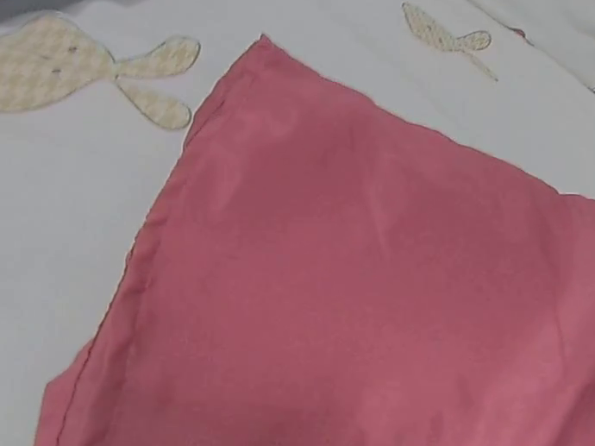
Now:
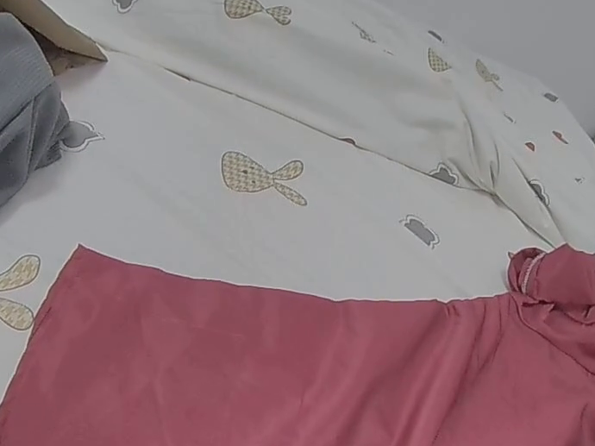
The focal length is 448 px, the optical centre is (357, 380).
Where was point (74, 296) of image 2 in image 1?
[261, 92]
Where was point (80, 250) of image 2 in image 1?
[264, 42]
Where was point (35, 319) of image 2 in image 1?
[196, 116]
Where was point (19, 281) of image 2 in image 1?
[164, 70]
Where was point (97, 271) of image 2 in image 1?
[290, 71]
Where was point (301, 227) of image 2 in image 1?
[500, 102]
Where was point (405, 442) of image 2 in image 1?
out of view
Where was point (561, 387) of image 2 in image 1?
out of view
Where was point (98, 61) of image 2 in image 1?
out of view
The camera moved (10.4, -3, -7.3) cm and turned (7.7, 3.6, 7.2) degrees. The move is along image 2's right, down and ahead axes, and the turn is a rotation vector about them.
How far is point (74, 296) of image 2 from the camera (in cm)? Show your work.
In image 1: (261, 92)
Lens distortion: too large to triangulate
Estimated depth ≈ 22.8 cm
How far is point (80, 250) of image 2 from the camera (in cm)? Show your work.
In image 1: (264, 42)
Lens distortion: too large to triangulate
Estimated depth ≈ 24.2 cm
